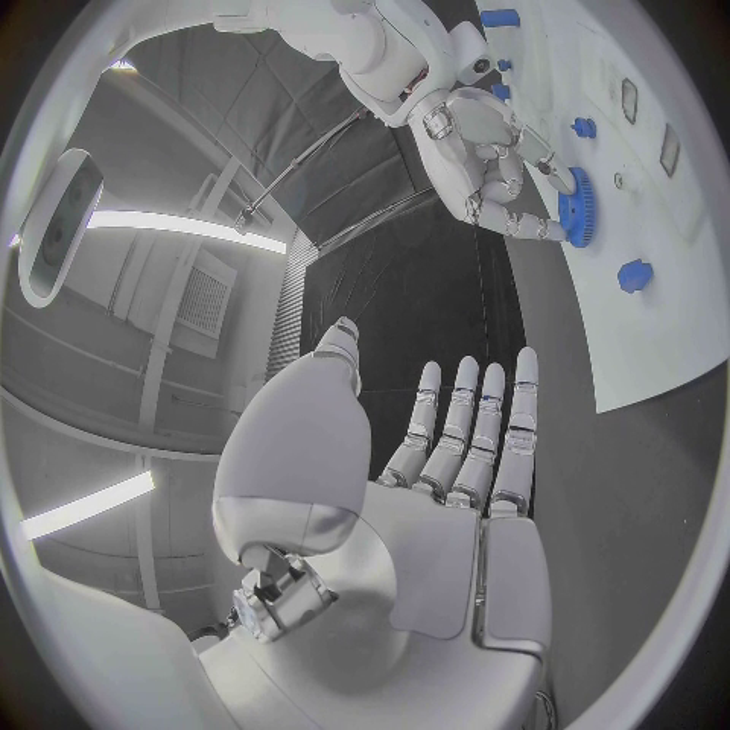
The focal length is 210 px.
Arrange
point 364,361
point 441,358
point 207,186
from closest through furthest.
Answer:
point 441,358 < point 364,361 < point 207,186

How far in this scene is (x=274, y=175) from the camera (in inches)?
40.49

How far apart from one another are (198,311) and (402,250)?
2034mm

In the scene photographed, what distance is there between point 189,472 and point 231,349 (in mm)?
1123

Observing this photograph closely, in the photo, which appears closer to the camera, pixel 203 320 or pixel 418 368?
pixel 418 368

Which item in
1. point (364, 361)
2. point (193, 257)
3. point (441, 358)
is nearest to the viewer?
point (441, 358)

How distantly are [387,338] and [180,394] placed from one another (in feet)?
6.81

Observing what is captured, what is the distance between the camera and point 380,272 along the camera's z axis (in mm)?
1096

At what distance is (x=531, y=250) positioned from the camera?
0.29 m

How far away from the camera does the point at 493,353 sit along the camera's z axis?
2.248ft

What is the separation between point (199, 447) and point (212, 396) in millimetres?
485

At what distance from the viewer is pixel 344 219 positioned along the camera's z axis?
1336 millimetres

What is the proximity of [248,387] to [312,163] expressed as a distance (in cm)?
189.9

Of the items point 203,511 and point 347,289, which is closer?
point 347,289

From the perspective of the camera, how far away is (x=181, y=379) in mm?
1611

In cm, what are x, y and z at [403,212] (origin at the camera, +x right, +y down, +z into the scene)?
(21.2, -71.0, 105.2)

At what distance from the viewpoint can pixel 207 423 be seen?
5.923 ft

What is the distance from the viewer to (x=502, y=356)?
0.66m

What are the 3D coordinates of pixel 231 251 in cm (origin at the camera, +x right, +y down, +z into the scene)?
(-152.4, -104.4, 192.5)

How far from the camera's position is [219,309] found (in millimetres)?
1891

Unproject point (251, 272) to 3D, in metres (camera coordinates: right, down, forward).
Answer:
(-1.324, -0.867, 2.086)

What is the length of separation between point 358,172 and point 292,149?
0.41 metres
